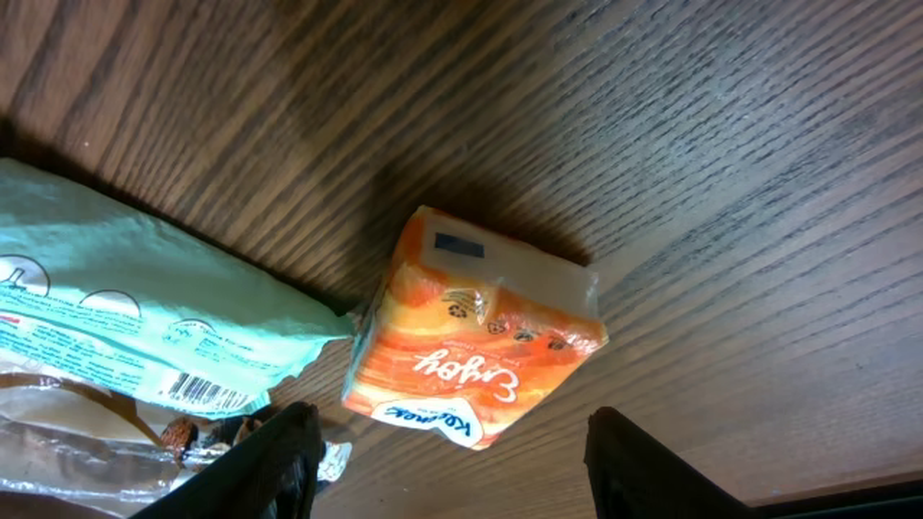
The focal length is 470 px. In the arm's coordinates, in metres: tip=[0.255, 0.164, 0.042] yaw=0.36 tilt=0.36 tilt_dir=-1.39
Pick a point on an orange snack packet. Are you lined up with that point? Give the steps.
Orange snack packet: pixel (482, 326)
Where the gripper would land: (464, 328)
Offset right in the image ≈ 0.004 m
Offset up in the image ≈ 0.002 m
Image right, in the arm's axes = (cos(yaw), sin(yaw)) = (cos(0.36), sin(0.36)) = (0.936, 0.352)
Image up, in the arm's axes = (-sin(yaw), cos(yaw)) = (-0.352, 0.936)
Move = offset right × image right + offset up × image up = 0.004 × (0.936, 0.352) + 0.002 × (-0.352, 0.936) = (0.003, 0.003) m
Target = tip + move = (0.255, 0.164) + (0.003, 0.003) = (0.258, 0.167) m
Distance to move = √(0.003² + 0.003²) = 0.004 m
Lined up (within 0.02 m)? 0.004 < 0.02, so yes
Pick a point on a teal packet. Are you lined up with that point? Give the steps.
Teal packet: pixel (136, 309)
Where the gripper would land: (464, 328)
Offset right in the image ≈ -0.083 m
Offset up in the image ≈ 0.000 m
Image right, in the arm's axes = (cos(yaw), sin(yaw)) = (cos(0.36), sin(0.36)) = (0.936, 0.352)
Image up, in the arm's axes = (-sin(yaw), cos(yaw)) = (-0.352, 0.936)
Move = offset right × image right + offset up × image up = -0.083 × (0.936, 0.352) + 0.000 × (-0.352, 0.936) = (-0.078, -0.029) m
Target = tip + move = (0.255, 0.164) + (-0.078, -0.029) = (0.177, 0.135) m
Distance to move = √((-0.078)² + (-0.029)²) = 0.083 m
Lined up (within 0.02 m)? 0.083 ≥ 0.02, so no
